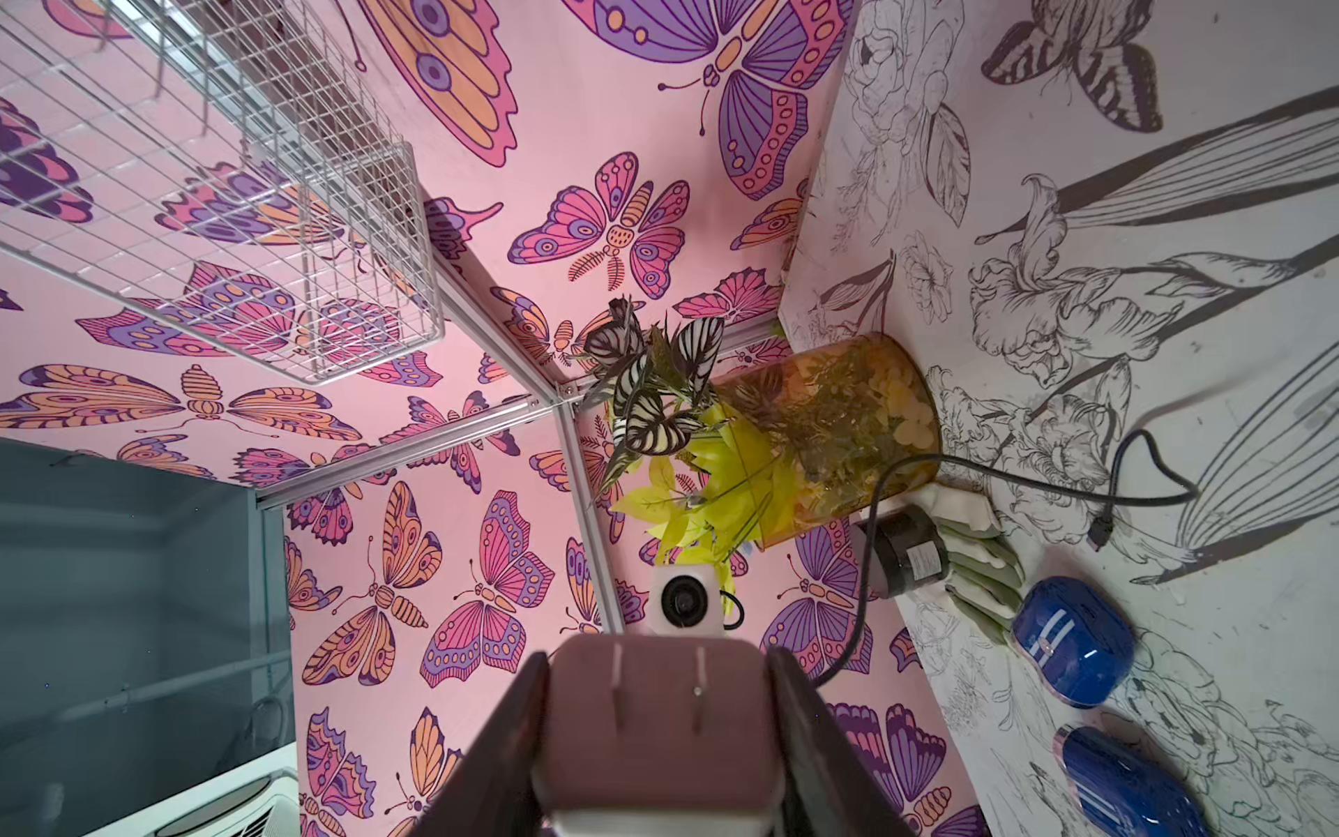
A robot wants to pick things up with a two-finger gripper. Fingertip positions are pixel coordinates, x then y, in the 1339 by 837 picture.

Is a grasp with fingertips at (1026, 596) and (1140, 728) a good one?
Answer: Yes

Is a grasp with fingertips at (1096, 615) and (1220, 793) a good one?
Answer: No

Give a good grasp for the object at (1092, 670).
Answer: [[1054, 561], [1110, 709]]

